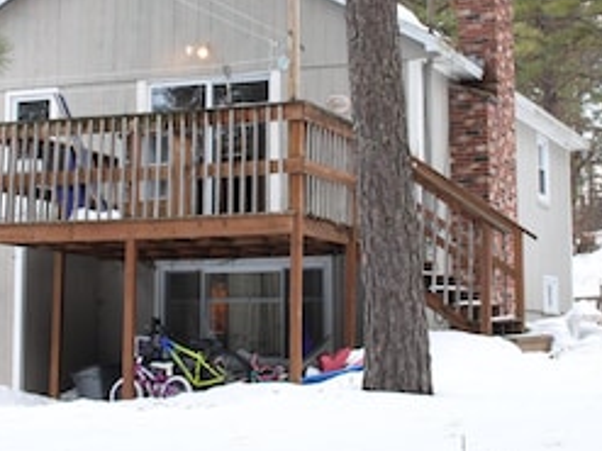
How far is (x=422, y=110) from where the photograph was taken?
1346cm

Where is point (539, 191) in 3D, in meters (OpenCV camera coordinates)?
(3.36, -0.48, 17.52)

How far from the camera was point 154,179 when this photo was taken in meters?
11.2

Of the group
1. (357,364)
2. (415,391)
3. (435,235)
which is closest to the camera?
(415,391)

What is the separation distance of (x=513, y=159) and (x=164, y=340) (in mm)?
5494

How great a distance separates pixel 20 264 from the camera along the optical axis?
13306 mm

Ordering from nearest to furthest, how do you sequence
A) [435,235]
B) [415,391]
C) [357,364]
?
[415,391], [357,364], [435,235]

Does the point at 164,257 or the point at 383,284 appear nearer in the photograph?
the point at 383,284

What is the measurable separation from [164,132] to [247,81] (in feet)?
9.05

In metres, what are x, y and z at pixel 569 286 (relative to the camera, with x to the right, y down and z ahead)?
(4.03, 0.91, 18.77)

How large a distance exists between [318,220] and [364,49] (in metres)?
3.43

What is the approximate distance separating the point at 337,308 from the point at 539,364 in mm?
3538

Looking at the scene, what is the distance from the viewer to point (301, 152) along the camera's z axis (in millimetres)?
10537

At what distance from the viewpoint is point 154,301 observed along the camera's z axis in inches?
562

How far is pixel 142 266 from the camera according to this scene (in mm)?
13984

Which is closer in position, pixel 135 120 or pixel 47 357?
pixel 135 120

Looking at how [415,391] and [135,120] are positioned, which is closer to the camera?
[415,391]

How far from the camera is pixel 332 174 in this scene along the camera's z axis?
11382mm

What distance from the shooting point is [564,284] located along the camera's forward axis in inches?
728

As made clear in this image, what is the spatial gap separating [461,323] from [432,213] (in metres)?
1.13

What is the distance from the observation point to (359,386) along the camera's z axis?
8399 millimetres

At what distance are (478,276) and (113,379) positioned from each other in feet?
13.3

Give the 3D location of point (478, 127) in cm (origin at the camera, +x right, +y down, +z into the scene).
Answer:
(204, -112, 1421)
